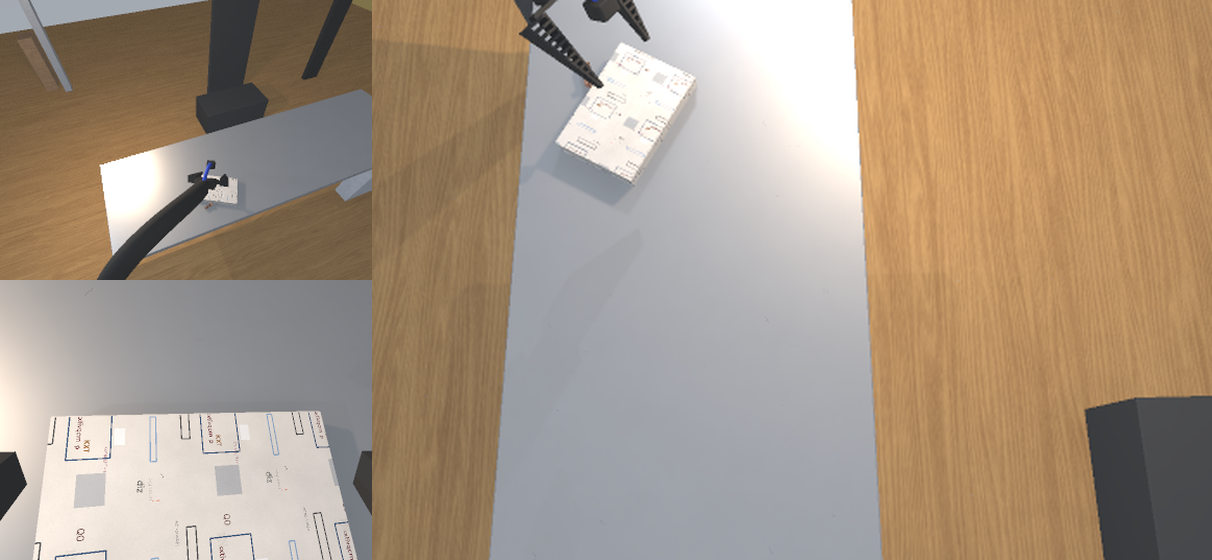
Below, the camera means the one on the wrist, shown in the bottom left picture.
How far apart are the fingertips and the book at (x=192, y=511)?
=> 10.4 cm
